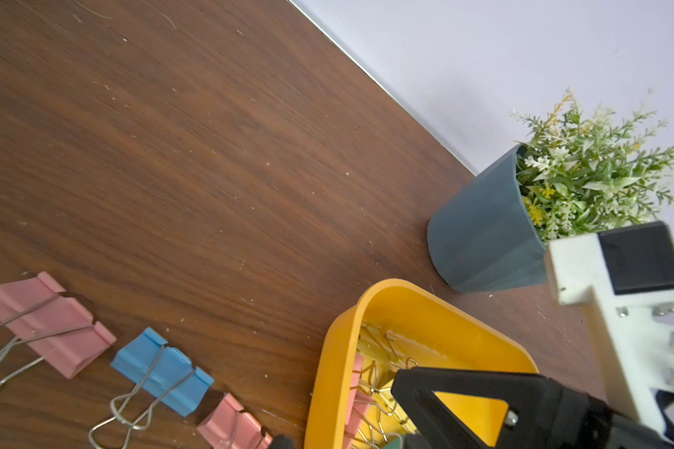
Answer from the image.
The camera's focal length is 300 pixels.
**Assuming x increases rightward, does the plant pot at (484, 245) have a larger x-coordinate than the image's centre pixel?**
yes

**Would the plant pot at (484, 245) sit on the left once the photo is rotated through 180 degrees?**
yes

**To get rid of the blue clip at (136, 356) with a single half-width crop, which side should I cut away, right or left?**
left

**If someone assumed the plant pot at (484, 245) was exactly as large as the blue clip at (136, 356), would they overestimate or underestimate the size of the plant pot at (484, 245)?**
underestimate

**To centre the blue clip at (136, 356) by trimming the frame, which side should I trim, right or left?**
right

**With y measured upward from the image's bottom edge, which of the small pink clip at (216, 428) or the blue clip at (136, 356) comes first when sorting by y descending?**
the blue clip

